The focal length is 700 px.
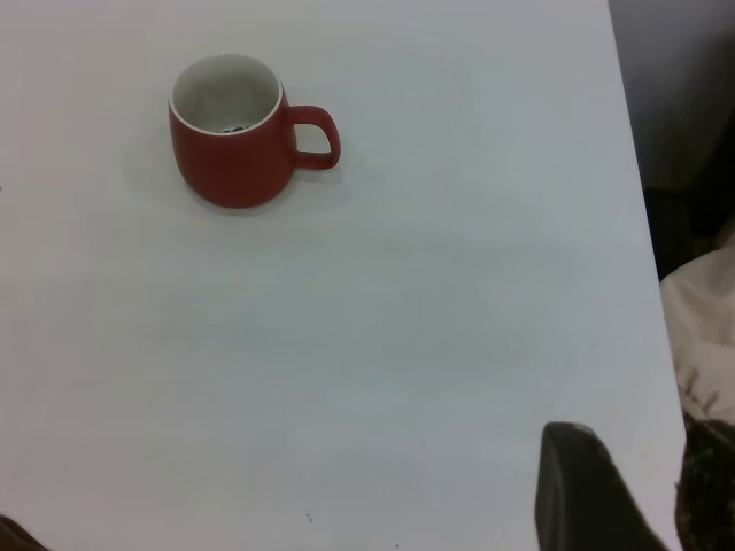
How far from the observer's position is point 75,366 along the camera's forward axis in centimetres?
47.5

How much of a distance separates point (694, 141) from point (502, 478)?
2.144 ft

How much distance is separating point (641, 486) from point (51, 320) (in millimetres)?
411

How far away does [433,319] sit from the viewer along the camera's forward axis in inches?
19.76

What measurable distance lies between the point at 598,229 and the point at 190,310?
31.5 cm

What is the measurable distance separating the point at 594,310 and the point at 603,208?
0.092 metres

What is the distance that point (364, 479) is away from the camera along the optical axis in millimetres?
447

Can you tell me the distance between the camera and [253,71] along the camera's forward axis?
51.4 cm

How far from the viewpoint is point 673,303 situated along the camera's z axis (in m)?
0.687

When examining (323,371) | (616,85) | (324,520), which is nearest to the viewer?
(324,520)

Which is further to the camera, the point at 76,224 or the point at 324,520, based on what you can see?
the point at 76,224

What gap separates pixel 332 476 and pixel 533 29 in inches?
17.45

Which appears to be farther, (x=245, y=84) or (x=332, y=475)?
(x=245, y=84)

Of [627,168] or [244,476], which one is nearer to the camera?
[244,476]

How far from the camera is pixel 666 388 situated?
1.590 feet

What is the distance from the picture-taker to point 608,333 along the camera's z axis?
1.648 ft

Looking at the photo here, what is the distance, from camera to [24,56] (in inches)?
23.75

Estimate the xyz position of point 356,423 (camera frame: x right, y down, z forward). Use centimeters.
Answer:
(-0.3, 9.4, 46.4)

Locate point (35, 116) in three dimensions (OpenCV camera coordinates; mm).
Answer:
(-265, -134, 573)

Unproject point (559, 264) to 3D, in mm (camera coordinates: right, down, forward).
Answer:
(150, -13, 528)

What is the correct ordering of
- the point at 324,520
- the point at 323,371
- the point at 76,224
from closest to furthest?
the point at 324,520 → the point at 323,371 → the point at 76,224

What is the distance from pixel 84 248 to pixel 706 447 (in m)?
0.480

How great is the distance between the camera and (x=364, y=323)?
0.499 m
